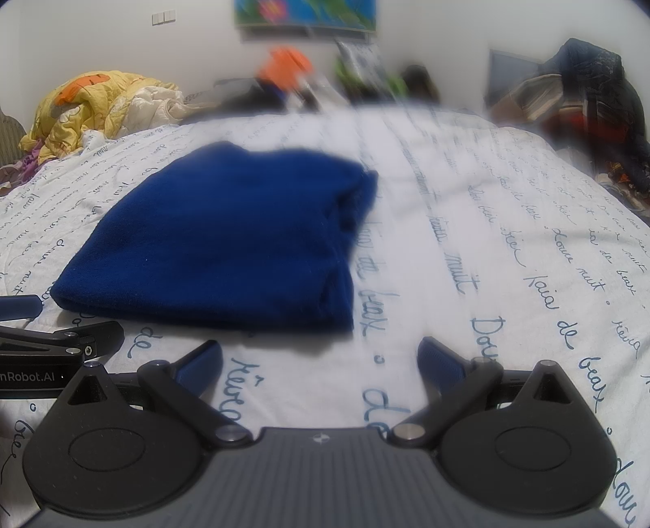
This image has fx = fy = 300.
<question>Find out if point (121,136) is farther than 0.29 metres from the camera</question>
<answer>Yes</answer>
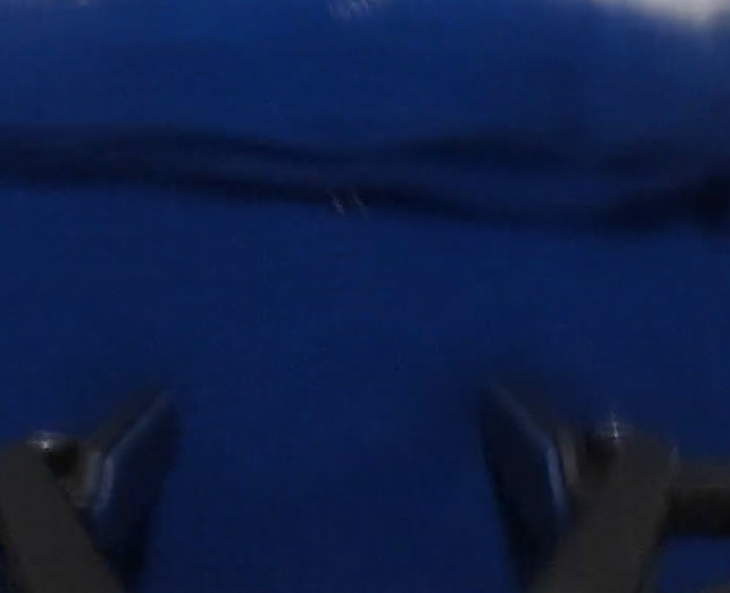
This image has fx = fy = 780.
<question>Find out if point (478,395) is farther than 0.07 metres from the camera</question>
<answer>Yes</answer>
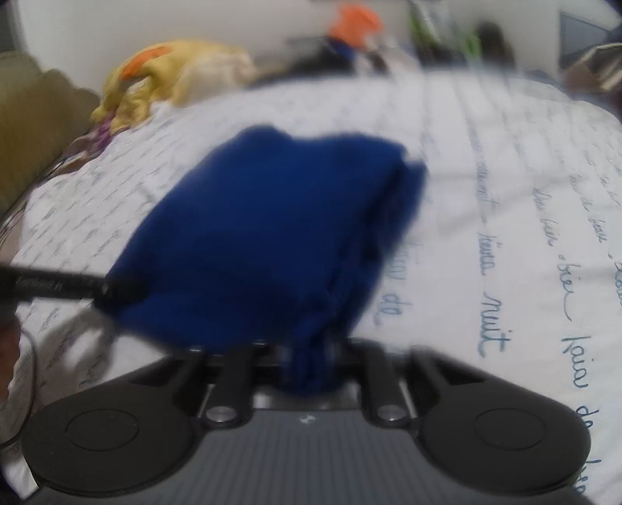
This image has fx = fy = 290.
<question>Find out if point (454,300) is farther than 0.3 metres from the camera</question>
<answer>No</answer>
